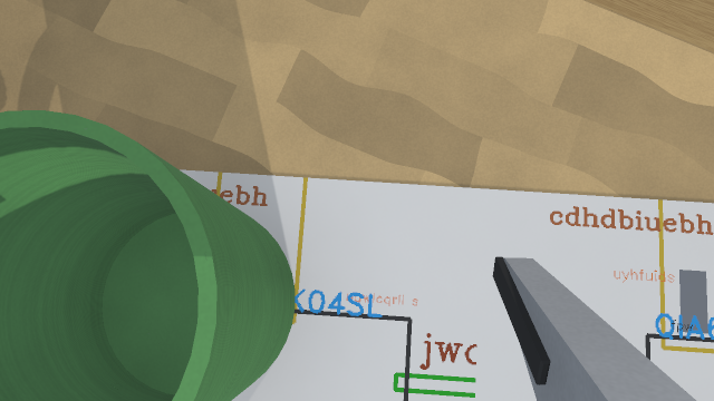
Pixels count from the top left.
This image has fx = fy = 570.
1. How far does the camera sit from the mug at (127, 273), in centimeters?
Approximately 19.0 centimeters.
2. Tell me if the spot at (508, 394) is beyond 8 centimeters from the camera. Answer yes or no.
Yes.
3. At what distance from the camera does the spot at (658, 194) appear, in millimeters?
Approximately 196 millimeters.
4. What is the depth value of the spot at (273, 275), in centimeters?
Approximately 15.2 centimeters.
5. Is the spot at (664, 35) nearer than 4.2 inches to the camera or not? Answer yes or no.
No.
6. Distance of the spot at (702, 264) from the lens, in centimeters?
Approximately 19.1 centimeters.
